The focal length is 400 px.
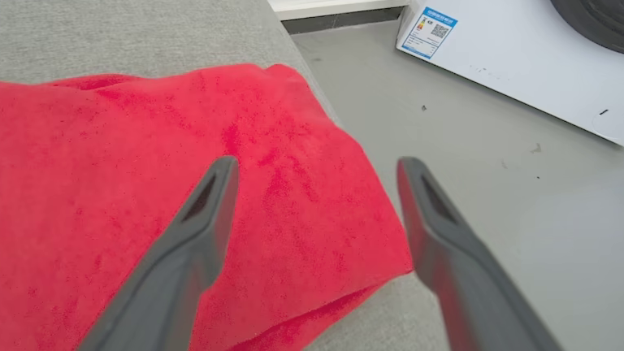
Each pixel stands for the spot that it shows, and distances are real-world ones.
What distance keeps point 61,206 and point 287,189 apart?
0.09 meters

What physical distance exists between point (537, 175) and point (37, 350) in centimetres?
96.3

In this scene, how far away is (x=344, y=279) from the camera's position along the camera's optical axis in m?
0.19

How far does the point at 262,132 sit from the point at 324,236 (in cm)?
6.0

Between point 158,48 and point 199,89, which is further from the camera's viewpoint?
point 158,48

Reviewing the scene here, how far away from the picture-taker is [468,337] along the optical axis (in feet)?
0.22

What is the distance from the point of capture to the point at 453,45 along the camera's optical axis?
2.776ft

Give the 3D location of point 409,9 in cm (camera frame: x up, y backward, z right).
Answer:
(36.2, -83.7, 21.2)

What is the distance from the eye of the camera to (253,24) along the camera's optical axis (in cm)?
30.0

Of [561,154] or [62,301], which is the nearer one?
[62,301]

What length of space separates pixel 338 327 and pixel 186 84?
0.14 metres

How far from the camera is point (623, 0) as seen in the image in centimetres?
65.6

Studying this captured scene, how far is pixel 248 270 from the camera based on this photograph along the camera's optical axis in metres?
0.17

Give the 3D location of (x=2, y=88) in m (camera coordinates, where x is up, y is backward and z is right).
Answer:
(0.037, -0.163, -0.132)

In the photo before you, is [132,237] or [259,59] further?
[259,59]

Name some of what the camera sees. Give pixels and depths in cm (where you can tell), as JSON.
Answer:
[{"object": "floor", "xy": [605, 263]}, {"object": "garment", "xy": [78, 198], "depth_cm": 15.4}]

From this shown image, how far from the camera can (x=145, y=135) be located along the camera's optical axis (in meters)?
0.18

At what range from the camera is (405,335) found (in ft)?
0.68
